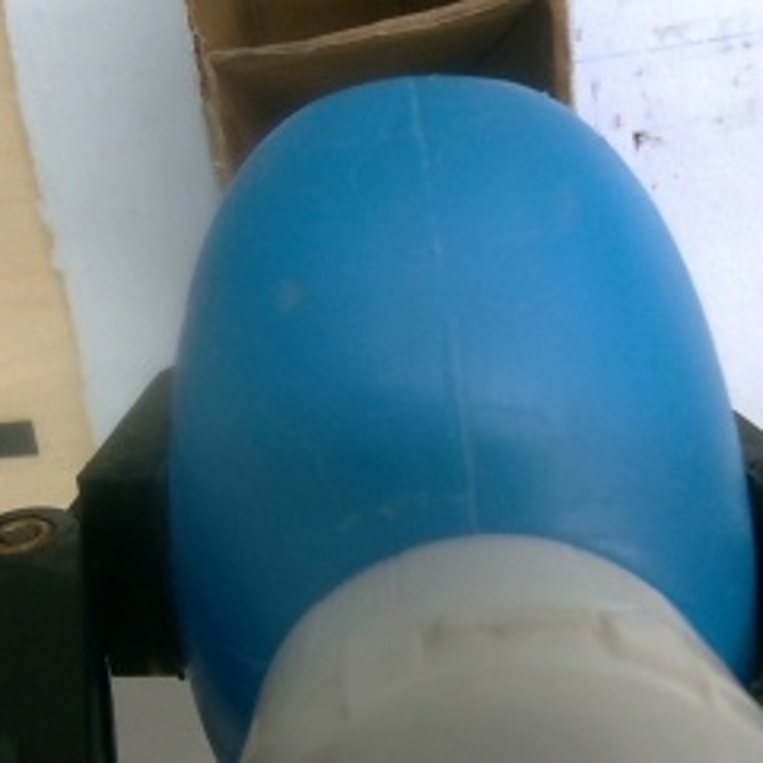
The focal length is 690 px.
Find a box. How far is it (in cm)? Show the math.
Location: (287, 52)
Opposite edges: (201, 91), (568, 32)
Size in the image = sqrt((568 - 201)^2 + (91 - 32)^2) = 372 px
Real size ≈ 10.0 cm
Distance = focal length * real size / size in the image = 690 * 10.0 / 372 = 18.5 cm
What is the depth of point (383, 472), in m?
0.066
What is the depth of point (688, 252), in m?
0.355
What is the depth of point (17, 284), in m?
0.386
